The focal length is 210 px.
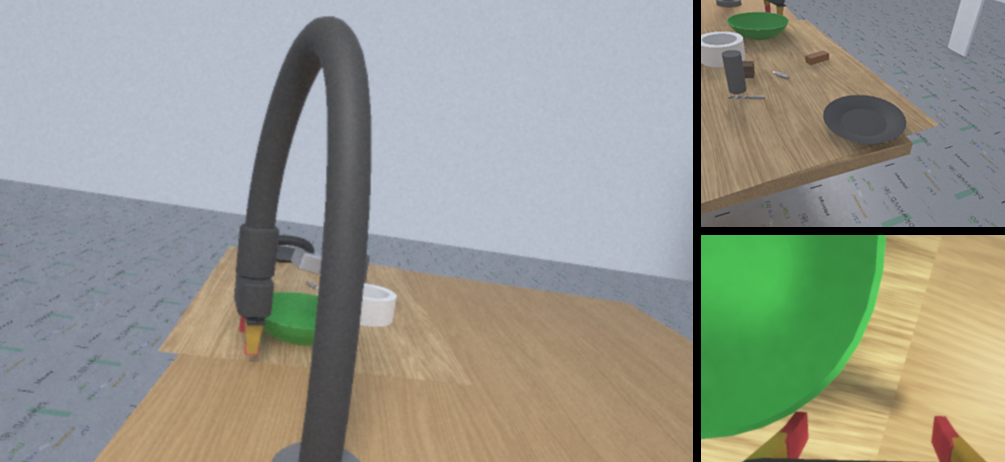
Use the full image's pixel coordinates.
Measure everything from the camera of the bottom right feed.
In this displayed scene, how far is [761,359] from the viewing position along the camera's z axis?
125 mm

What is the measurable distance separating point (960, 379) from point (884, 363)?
2.04 inches

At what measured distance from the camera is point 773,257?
124 millimetres

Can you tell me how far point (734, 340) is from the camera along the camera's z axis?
0.133m

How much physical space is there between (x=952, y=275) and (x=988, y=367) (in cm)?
6.4

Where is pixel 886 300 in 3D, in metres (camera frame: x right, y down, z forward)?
(0.021, -0.029, 0.126)

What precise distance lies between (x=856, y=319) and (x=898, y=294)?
0.048 meters

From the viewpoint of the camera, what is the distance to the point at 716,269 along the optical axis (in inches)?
5.02

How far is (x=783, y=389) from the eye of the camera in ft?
0.350

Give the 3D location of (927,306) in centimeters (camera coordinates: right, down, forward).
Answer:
(4.6, -2.5, 12.4)

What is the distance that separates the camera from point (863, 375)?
135 mm

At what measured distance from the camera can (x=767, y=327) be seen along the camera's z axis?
13.0 centimetres

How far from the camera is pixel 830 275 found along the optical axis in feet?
0.370

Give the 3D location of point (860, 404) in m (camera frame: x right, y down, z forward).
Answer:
(0.005, 0.038, 0.139)

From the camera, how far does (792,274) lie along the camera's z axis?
0.407 ft
